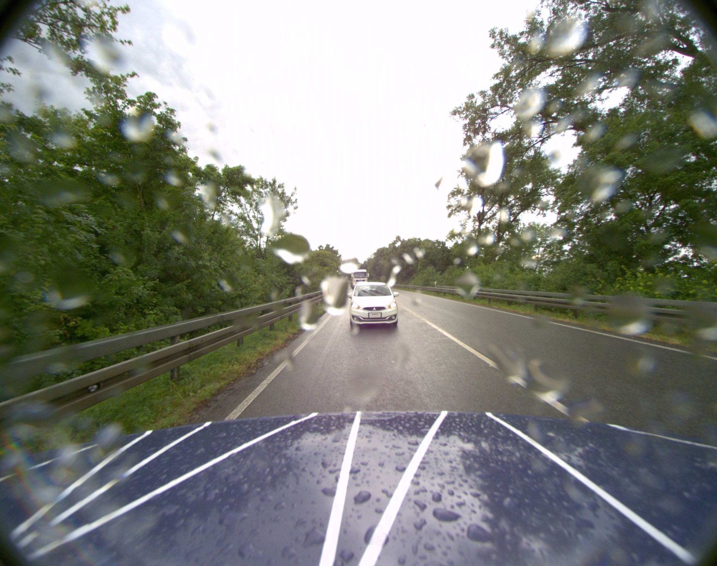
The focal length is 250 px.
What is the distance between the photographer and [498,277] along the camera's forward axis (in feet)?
60.8

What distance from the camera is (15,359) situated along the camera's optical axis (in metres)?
3.54

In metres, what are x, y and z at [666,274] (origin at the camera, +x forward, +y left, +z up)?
(8.68, -10.58, 0.39)

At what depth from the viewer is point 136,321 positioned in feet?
19.5

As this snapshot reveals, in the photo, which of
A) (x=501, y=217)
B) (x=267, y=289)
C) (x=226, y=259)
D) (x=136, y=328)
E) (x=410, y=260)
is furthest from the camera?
(x=410, y=260)

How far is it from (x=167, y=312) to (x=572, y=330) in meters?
11.5

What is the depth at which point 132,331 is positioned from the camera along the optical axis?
5111 mm

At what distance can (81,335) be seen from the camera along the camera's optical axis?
4.51 m

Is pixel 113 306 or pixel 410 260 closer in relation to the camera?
pixel 113 306

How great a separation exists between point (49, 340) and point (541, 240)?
154 ft

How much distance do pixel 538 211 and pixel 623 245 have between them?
31.0 m

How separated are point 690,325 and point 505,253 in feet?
127

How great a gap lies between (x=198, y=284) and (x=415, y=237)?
49.9m

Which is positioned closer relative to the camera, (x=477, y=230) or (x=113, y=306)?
(x=113, y=306)

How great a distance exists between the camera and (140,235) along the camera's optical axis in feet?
21.7

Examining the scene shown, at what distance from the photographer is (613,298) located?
28.8 ft

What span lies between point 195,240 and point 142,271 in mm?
2173

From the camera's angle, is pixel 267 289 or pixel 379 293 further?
pixel 267 289

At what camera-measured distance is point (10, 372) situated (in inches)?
143

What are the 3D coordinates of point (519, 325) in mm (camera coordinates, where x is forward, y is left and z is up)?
(8376, -5301, -1324)

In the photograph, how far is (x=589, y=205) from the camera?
10454 millimetres

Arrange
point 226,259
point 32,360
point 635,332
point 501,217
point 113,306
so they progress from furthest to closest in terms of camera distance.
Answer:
point 501,217 > point 226,259 > point 635,332 > point 113,306 > point 32,360

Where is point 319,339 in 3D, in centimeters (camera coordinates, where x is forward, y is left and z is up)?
(735, 117, -156)
